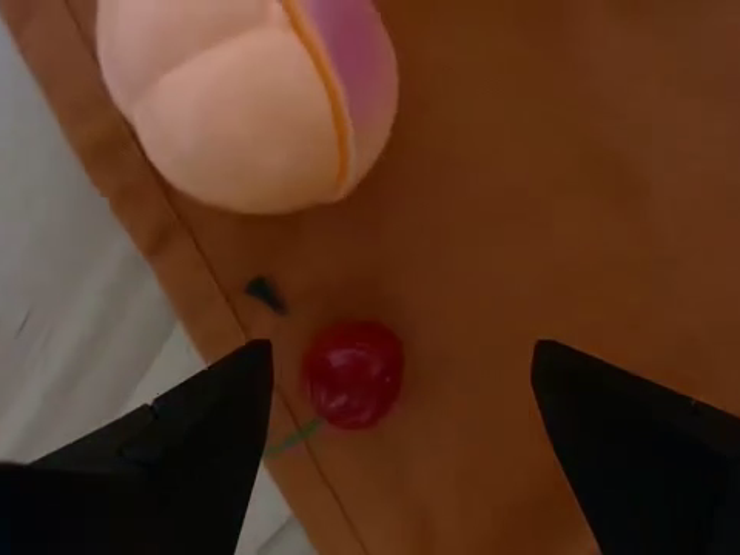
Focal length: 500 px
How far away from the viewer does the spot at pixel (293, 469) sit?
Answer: Somewhere near 134 millimeters.
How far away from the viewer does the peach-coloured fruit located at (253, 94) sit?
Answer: Somewhere near 77 millimeters.
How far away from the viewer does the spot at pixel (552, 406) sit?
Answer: Somewhere near 98 millimeters.
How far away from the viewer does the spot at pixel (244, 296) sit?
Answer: Somewhere near 124 millimeters.
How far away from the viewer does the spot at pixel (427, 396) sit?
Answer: Somewhere near 131 millimeters.
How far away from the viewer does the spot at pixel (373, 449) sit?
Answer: Somewhere near 133 millimeters.
